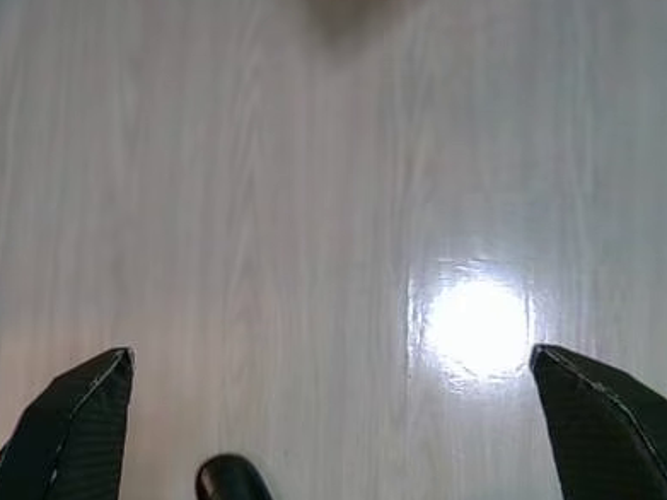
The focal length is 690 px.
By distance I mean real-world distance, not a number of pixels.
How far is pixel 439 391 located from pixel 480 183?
210 mm

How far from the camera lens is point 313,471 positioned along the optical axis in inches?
25.93

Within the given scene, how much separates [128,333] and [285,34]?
352 mm

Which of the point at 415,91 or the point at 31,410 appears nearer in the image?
the point at 31,410

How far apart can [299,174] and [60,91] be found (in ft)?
0.916

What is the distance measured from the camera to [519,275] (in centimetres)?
69.2

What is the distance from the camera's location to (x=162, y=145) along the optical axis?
2.362 ft

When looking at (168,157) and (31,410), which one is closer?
(31,410)

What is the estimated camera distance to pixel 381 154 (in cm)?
71.3

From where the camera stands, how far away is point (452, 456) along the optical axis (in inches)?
26.03

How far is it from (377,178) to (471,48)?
0.167 meters

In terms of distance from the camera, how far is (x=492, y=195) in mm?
705

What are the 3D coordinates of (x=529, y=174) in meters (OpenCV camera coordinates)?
(0.194, -0.074, 0.709)

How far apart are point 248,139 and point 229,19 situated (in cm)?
13.5

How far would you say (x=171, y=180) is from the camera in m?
0.714

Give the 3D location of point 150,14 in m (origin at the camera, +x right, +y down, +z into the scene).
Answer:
(-0.198, -0.255, 0.745)

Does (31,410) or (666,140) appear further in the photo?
(666,140)

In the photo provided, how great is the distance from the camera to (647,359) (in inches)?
26.75

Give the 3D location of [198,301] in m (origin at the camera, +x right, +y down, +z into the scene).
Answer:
(-0.137, 0.052, 0.691)

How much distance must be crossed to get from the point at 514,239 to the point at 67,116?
19.04 inches

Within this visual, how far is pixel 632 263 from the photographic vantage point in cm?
69.6
